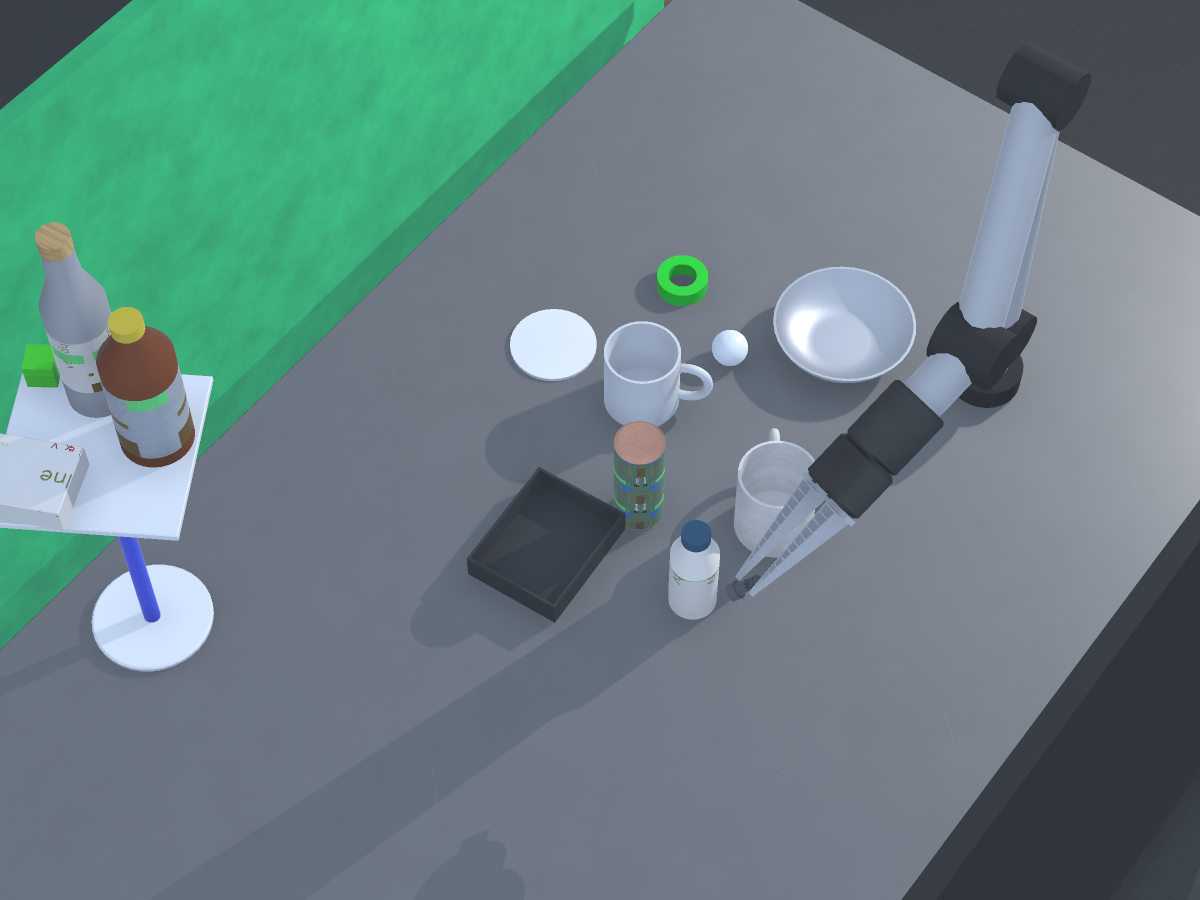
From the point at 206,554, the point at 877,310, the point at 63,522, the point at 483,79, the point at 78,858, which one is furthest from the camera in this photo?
the point at 483,79

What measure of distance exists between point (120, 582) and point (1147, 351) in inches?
45.16

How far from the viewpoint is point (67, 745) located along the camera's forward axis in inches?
93.74

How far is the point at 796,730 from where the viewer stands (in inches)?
94.06

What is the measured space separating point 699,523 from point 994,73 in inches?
70.46

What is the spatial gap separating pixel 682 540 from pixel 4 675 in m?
0.704

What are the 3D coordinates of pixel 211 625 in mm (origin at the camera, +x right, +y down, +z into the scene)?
(-400, 181, 2452)

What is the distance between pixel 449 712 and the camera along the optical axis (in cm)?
240.1

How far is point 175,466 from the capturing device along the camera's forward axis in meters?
2.185

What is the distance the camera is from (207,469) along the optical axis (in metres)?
2.564

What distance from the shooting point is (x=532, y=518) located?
2.525 meters

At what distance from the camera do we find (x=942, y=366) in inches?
87.64

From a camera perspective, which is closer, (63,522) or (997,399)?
(63,522)

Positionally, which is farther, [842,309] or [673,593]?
[842,309]

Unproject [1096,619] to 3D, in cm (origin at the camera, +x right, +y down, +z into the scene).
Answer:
(51.2, 17.5, 246.0)

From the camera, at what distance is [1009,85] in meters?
2.201

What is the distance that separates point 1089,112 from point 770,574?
187.4 centimetres
